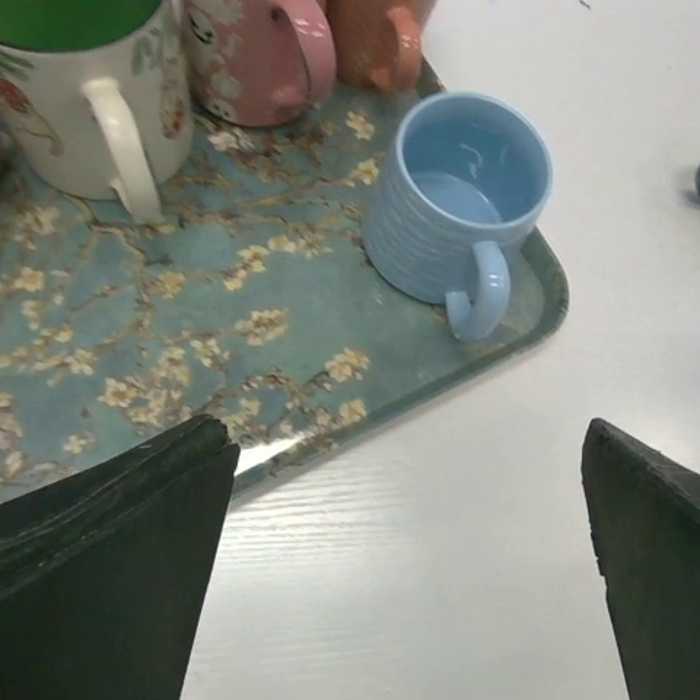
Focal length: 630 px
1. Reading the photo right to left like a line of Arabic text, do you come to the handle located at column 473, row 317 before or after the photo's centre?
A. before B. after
A. before
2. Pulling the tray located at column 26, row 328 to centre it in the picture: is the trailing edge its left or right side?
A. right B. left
B. left
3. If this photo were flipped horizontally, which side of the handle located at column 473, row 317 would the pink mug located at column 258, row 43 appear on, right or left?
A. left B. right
B. right
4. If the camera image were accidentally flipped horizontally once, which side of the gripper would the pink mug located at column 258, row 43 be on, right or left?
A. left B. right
B. right
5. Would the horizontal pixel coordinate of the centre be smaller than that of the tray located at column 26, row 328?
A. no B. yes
A. no
